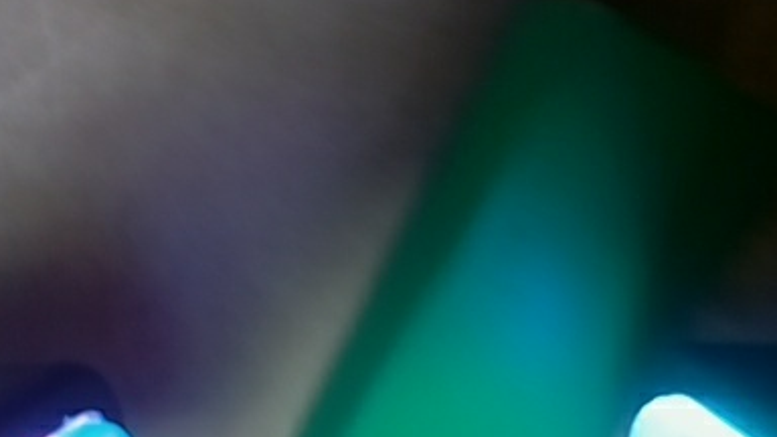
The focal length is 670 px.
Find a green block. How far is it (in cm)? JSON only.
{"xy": [606, 170], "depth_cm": 6.4}
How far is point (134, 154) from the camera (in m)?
0.071
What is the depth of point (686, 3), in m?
0.072
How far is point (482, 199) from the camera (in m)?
0.063
